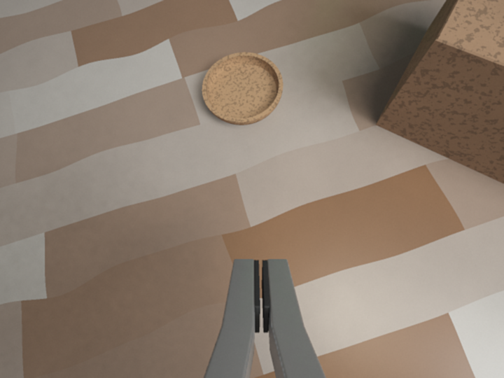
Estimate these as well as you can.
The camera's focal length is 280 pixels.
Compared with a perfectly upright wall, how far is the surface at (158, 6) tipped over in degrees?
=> 90 degrees
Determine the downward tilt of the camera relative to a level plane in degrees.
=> 73 degrees
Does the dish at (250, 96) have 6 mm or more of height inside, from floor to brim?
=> yep
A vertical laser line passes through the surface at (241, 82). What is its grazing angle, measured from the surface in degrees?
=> 90 degrees
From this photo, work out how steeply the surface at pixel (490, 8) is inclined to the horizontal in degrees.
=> 0 degrees
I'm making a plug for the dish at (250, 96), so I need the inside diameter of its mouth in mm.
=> 65 mm
